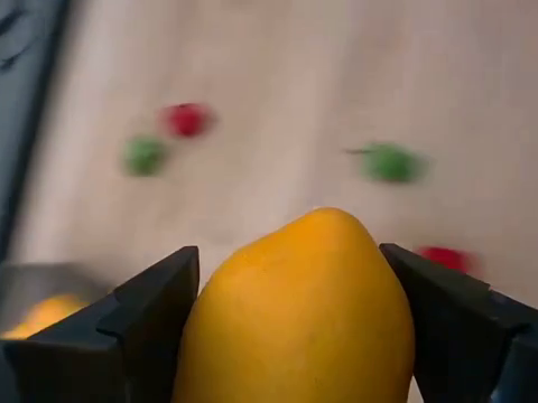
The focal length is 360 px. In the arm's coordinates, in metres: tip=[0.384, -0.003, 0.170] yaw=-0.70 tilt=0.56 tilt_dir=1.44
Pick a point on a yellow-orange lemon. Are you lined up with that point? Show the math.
Yellow-orange lemon: pixel (302, 308)
Spot straight below the gripper: (287, 269)
Error right in the image ≈ 0.012 m
Error up in the image ≈ -0.005 m
Image right, in the arm's axes = (cos(yaw), sin(yaw)) = (cos(-0.70), sin(-0.70)) = (0.765, -0.644)
Image up, in the arm's axes = (-sin(yaw), cos(yaw)) = (0.644, 0.765)
Move = error right × image right + error up × image up = 0.012 × (0.765, -0.644) + (-0.005) × (0.644, 0.765) = (0.006, -0.012) m
New position = tip + move = (0.384, -0.003) + (0.006, -0.012) = (0.390, -0.015) m
Length of the move = √(0.006² + (-0.012)²) = 0.013 m
Lined up (within 0.02 m)? 0.013 < 0.02, so yes
